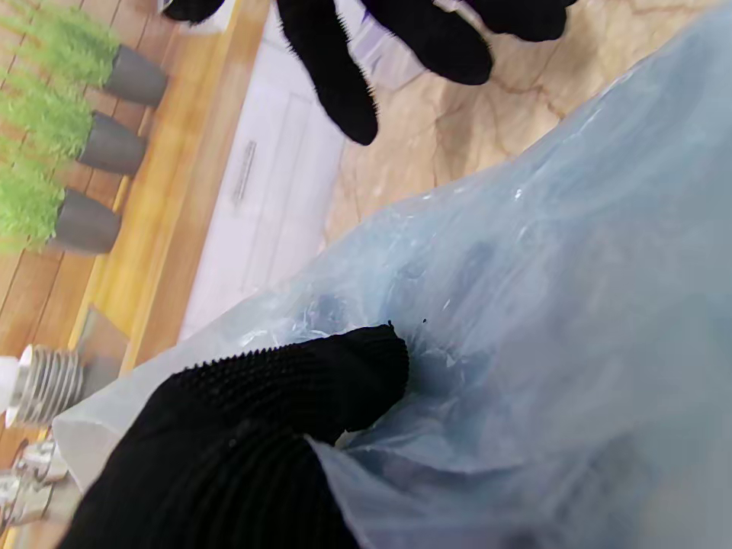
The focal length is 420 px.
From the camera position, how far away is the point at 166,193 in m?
0.428

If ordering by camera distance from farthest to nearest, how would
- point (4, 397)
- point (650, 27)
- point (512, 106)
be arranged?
point (4, 397) > point (512, 106) > point (650, 27)

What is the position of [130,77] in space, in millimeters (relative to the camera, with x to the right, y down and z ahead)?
(-240, -200, 422)

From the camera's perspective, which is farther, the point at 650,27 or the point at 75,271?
the point at 75,271

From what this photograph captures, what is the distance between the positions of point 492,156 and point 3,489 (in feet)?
1.463

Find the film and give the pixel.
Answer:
[563,304]

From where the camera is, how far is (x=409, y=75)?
40.0 cm

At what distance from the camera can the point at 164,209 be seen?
1.392 feet

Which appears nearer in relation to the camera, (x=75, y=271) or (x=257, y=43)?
(x=75, y=271)

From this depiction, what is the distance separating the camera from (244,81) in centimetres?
49.1

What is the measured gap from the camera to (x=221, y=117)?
47.2 cm

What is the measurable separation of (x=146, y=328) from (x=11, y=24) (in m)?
0.294

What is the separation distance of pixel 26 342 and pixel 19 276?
0.056 metres

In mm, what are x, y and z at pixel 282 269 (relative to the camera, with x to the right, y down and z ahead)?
(-96, -5, 476)

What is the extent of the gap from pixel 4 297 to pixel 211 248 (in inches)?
7.09

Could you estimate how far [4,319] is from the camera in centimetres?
33.2

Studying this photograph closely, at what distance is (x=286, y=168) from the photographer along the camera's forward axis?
49.5cm

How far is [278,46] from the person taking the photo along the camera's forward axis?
1.689 ft
